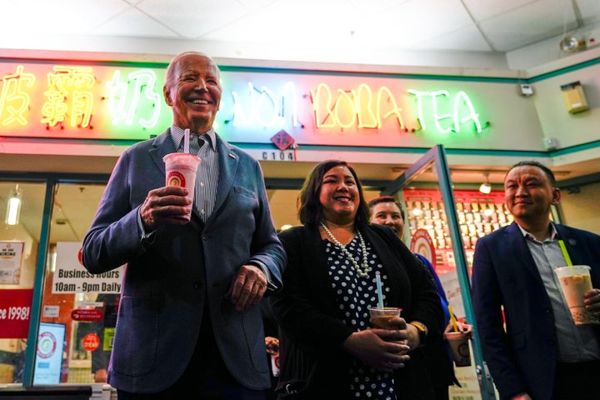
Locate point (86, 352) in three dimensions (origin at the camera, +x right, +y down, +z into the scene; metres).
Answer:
(-1.85, 1.32, 4.03)

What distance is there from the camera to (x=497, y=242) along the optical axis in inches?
95.1

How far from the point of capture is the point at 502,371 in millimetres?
2123

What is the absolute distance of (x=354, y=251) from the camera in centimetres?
199

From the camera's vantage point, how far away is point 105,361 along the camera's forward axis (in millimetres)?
4020

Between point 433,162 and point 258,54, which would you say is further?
point 258,54

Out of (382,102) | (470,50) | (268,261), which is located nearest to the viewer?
(268,261)

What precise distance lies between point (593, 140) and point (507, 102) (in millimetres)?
929

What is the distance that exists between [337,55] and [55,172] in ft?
10.8

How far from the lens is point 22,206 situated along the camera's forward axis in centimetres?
445

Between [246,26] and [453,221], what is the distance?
121 inches

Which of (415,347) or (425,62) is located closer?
(415,347)

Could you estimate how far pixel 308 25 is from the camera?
16.8 ft

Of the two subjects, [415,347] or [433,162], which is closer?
[415,347]

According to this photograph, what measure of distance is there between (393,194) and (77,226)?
3146mm

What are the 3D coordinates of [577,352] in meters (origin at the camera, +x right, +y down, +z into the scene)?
(1.23, 0.67, 2.05)

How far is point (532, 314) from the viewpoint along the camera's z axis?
2158mm

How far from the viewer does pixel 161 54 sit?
4.75m

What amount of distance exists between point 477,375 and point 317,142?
2.47 metres

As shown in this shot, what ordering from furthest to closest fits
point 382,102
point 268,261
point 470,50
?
1. point 470,50
2. point 382,102
3. point 268,261

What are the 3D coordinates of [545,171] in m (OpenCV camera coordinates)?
(1.33, -0.16, 2.53)

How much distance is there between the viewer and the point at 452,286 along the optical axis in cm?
393

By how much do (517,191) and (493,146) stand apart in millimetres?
2611
